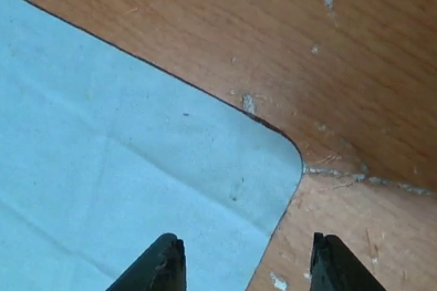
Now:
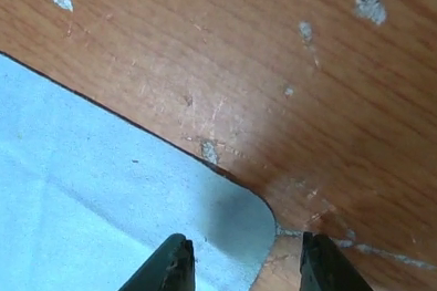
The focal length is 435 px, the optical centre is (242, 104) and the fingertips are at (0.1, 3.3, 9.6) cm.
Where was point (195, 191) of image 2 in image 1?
[235, 137]
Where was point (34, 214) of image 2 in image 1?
[95, 166]
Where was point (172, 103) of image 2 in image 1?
[219, 64]
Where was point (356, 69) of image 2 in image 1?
[368, 30]
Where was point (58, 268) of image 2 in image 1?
[112, 215]
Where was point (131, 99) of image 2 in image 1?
[185, 61]
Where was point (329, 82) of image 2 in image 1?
[346, 41]
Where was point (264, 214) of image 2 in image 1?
[293, 155]
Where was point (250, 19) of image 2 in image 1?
out of view
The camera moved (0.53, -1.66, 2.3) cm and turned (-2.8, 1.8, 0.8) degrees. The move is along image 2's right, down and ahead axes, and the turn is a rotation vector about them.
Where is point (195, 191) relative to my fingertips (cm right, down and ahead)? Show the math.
Same point in image 1: (235, 137)
Lens distortion: small
Without the rotation = (235, 137) rotated by (2.8, -1.8, -0.8) degrees = (222, 116)
Shift in y = 116 - 191 = -75 px
Pixels from centre = 116 - 104 = 12 px
Depth = (focal length * move down - pixels from centre * move ahead) / shift = (435 * (-1.66) - 12 * 2.3) / (-75) = (-722.1 - 27.6) / (-75) = -749.7 / (-75) = 10.0 cm
Right of the camera = (x - centre x) * depth / focal length = (195 - 242) * 10.0 / 435 = -1.1 cm
Down from the camera = (y - centre y) * depth / focal length = (191 - 104) * 10.0 / 435 = 2.0 cm
From the fingertips = (right, down, depth) - fingertips = (-1.1, 2.0, 10.0) - (0.1, 3.3, 9.6) = (-1.2, -1.3, 0.4) cm
Would closing now pinch that exact spot? maybe
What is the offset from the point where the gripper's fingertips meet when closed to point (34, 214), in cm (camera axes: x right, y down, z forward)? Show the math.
Same point in image 1: (95, 166)
Lens distortion: small
Without the rotation = (95, 166) rotated by (2.8, -1.8, -0.8) degrees = (81, 147)
Shift in y = 147 - 214 = -67 px
Pixels from centre = 147 - 104 = 43 px
Depth = (focal length * move down - pixels from centre * move ahead) / shift = (435 * (-1.66) - 43 * 2.3) / (-67) = (-722.1 - 98.9) / (-67) = -821 / (-67) = 12.3 cm
Right of the camera = (x - centre x) * depth / focal length = (34 - 242) * 12.3 / 435 = -5.9 cm
Down from the camera = (y - centre y) * depth / focal length = (214 - 104) * 12.3 / 435 = 3.1 cm
From the fingertips = (right, down, depth) - fingertips = (-5.9, 3.1, 12.3) - (0.1, 3.3, 9.6) = (-6.0, -0.2, 2.7) cm
Would closing now pinch that exact spot? no
